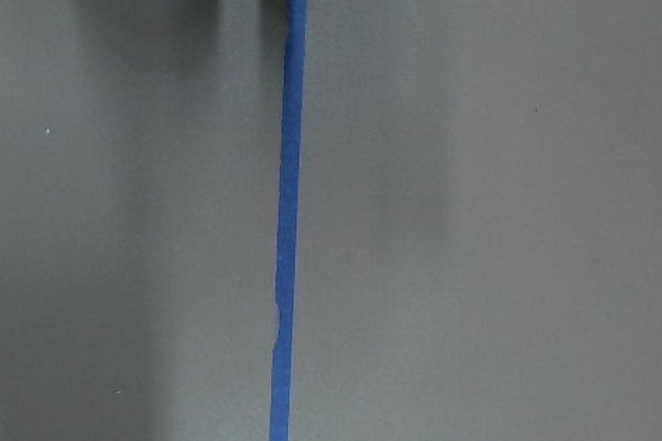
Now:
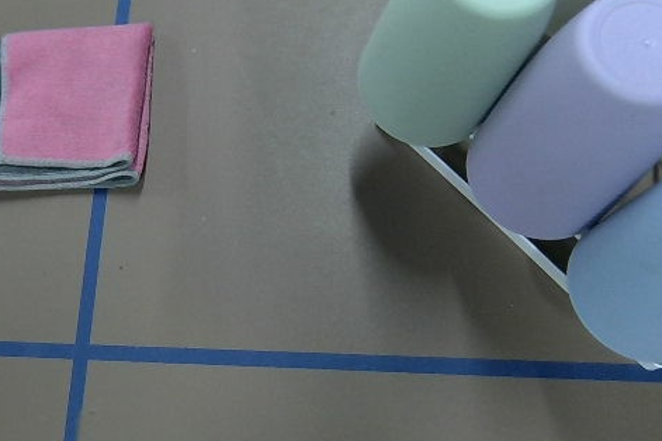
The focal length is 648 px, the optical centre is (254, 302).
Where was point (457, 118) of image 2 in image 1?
out of view
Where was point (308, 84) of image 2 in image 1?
out of view
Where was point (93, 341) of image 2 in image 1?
out of view
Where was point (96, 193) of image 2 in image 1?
out of view
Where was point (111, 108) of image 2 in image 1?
out of view
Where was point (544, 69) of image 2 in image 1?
out of view
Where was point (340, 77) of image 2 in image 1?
out of view
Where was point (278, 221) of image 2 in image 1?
out of view
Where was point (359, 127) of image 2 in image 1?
out of view
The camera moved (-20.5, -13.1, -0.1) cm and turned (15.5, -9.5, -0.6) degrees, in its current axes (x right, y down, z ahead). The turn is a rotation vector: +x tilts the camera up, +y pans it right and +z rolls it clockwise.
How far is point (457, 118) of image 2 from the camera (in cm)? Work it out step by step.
Same point in image 1: out of view, so can't triangulate
Estimated depth ≈ 32.6 cm
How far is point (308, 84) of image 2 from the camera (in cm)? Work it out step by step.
Same point in image 1: out of view, so can't triangulate
Estimated depth ≈ 44.0 cm
